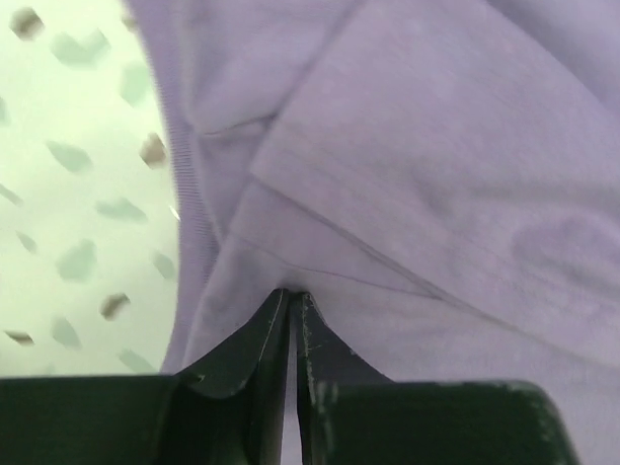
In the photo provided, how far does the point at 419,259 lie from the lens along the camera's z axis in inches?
5.62

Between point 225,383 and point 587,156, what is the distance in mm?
136

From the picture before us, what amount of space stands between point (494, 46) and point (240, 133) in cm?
8.8

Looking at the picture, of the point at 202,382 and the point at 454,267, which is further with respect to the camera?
the point at 454,267

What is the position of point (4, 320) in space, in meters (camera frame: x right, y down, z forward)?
(-0.127, 0.037, 0.163)

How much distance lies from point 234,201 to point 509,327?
0.375 ft

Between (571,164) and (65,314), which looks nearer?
(571,164)

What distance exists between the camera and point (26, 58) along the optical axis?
0.136 m

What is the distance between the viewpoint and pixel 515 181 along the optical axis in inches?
5.31

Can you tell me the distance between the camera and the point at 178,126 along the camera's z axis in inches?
5.44

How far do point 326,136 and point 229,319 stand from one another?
0.257 ft

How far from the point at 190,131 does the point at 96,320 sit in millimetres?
88

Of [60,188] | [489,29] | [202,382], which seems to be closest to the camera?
[202,382]

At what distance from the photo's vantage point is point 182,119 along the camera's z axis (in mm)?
138

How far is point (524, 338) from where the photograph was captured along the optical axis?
5.93 inches

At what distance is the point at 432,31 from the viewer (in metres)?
0.125

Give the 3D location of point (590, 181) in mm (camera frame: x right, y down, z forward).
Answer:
(97, -17, 134)

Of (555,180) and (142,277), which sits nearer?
(555,180)

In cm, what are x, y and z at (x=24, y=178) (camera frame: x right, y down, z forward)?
(-10.7, -2.0, 14.7)

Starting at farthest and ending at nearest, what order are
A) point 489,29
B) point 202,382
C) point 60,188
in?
point 60,188, point 489,29, point 202,382

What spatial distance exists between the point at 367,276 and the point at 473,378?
0.062 meters

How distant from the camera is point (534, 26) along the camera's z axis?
0.123 m

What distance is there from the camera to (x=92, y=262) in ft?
0.507
